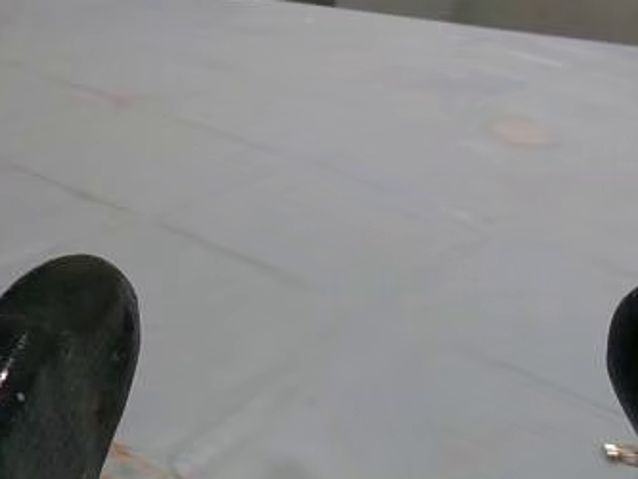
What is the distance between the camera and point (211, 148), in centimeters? 43.2 cm
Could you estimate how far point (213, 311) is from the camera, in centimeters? 29.1 cm
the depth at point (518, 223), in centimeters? 40.5 cm
